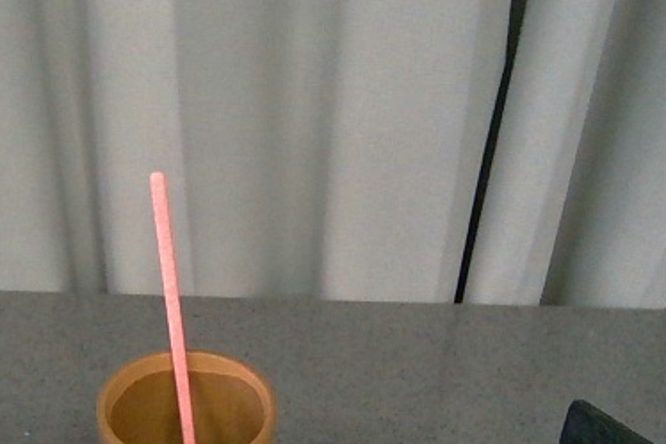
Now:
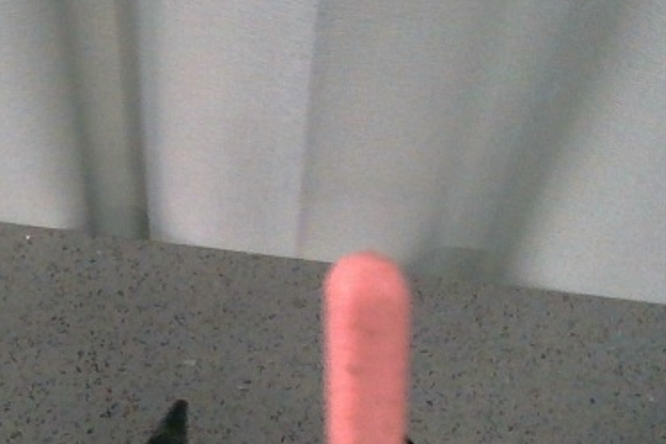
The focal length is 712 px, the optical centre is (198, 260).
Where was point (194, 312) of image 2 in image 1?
[136, 319]
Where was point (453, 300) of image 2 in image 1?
[281, 306]
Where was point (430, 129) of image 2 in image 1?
[254, 211]
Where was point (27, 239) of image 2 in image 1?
[36, 291]
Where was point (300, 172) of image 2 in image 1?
[189, 237]
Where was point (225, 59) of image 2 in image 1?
[144, 179]
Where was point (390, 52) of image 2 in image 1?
[225, 171]
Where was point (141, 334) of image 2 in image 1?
[106, 329]
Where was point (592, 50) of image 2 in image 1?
[323, 165]
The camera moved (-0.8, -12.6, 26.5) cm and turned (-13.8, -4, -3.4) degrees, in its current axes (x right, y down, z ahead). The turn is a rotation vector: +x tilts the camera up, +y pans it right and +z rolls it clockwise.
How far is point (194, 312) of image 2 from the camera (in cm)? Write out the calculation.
In image 1: (136, 319)
Lens distortion: small
Corrected for the turn = (136, 319) rotated by (13.8, 4, 3.4) degrees = (187, 144)
Shift in y = 144 - 312 = -168 px
Pixels from centre = 144 - 260 = -116 px
Depth = (focal length * move down - pixels from centre * move ahead) / shift = (712 * (-12.6) - (-116) * 26.5) / (-168) = (-8971.2 - (-3074)) / (-168) = -5897.2 / (-168) = 35.1 cm
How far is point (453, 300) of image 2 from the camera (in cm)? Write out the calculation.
In image 1: (281, 306)
Lens distortion: small
Corrected for the turn = (281, 306) rotated by (13.8, 4, 3.4) degrees = (336, 139)
Shift in y = 139 - 300 = -161 px
Pixels from centre = 139 - 260 = -121 px
Depth = (focal length * move down - pixels from centre * move ahead) / shift = (712 * (-12.6) - (-121) * 26.5) / (-161) = (-8971.2 - (-3206.5)) / (-161) = -5764.7 / (-161) = 35.8 cm
